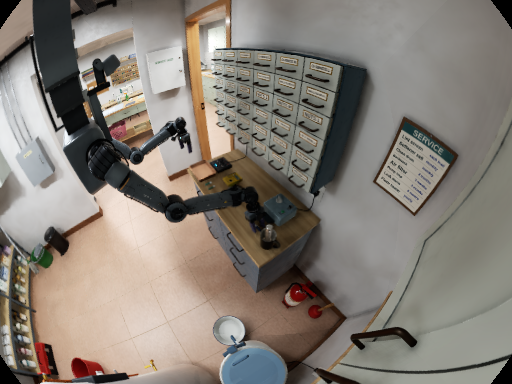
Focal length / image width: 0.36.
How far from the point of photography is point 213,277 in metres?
1.583

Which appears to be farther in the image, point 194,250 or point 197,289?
point 194,250

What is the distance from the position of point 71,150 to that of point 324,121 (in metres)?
0.885

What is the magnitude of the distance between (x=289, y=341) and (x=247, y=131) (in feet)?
5.405

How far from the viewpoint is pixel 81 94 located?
1.260 feet

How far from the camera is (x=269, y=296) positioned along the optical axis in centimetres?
147.4

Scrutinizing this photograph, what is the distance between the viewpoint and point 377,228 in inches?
28.26

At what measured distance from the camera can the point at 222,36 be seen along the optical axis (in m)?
3.150

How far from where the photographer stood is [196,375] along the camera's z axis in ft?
2.510

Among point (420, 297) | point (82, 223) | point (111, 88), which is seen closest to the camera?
point (420, 297)

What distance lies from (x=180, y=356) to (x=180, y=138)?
177.6cm

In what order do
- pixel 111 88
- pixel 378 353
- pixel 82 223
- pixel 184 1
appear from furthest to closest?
pixel 111 88
pixel 82 223
pixel 184 1
pixel 378 353

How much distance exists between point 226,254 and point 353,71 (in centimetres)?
177.9

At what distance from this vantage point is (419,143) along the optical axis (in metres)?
0.420

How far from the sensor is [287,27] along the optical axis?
596mm

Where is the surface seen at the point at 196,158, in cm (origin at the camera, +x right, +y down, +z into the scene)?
(-87.0, -49.0, 254.8)

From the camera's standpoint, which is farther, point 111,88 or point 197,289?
point 111,88

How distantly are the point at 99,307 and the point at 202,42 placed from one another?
690.6 centimetres

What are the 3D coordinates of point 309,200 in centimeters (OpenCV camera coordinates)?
(32.2, 5.1, 106.7)

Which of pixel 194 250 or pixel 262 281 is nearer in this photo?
pixel 262 281

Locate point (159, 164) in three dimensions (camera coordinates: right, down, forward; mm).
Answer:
(-1624, -463, 2761)

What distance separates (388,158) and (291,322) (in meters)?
1.482

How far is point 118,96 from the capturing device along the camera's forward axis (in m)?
2.783
